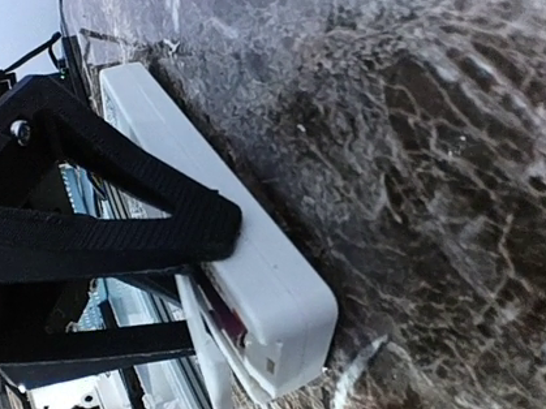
Q: Report the depth value at the spot at pixel x=119, y=87. Use centimeters. Round it.
A: roughly 16 centimetres
Q: What's the distance from my viewpoint to the spot at pixel x=385, y=323 (centimeters)? Round it.
A: roughly 8 centimetres
Q: how about the spot at pixel x=374, y=265, is it farther than 20 centimetres from the camera
Answer yes or no.
A: no
Q: Distance from camera: which is greater, the spot at pixel x=111, y=360 or the spot at pixel x=452, y=324?
A: the spot at pixel x=111, y=360
